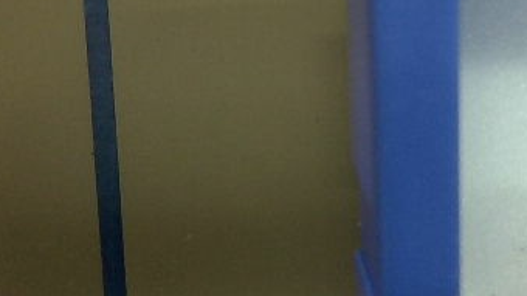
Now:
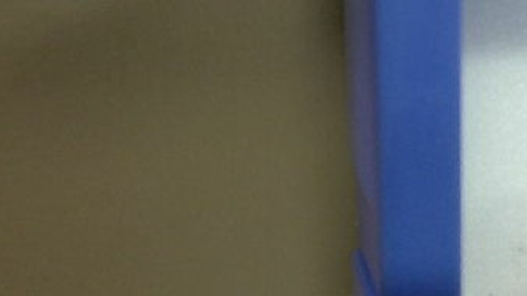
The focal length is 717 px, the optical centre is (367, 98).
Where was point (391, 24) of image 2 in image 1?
moved
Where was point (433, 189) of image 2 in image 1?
moved
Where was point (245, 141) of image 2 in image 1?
out of view
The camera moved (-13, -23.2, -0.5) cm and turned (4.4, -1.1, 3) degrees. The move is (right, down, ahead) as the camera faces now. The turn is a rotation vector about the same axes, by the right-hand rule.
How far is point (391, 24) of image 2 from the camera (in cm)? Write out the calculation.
Match in image 1: it moved, so can't triangulate
Estimated depth ≈ 9.0 cm
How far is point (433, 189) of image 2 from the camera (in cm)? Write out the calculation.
Match in image 1: it moved, so can't triangulate
Estimated depth ≈ 9.5 cm
